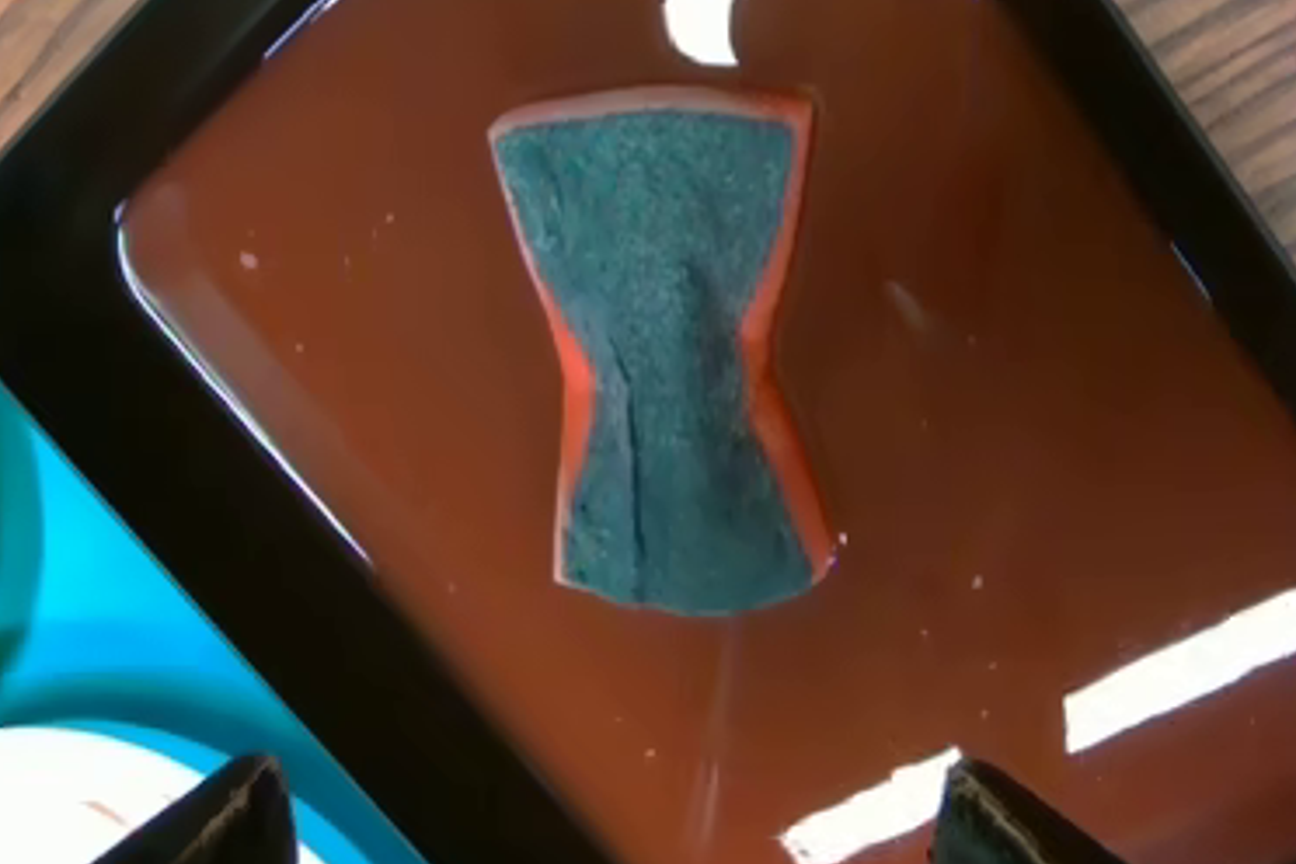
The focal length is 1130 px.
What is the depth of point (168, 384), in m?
0.243
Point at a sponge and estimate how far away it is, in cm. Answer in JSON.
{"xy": [681, 353], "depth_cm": 19.0}
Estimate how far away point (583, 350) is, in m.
0.196
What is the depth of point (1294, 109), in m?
0.187
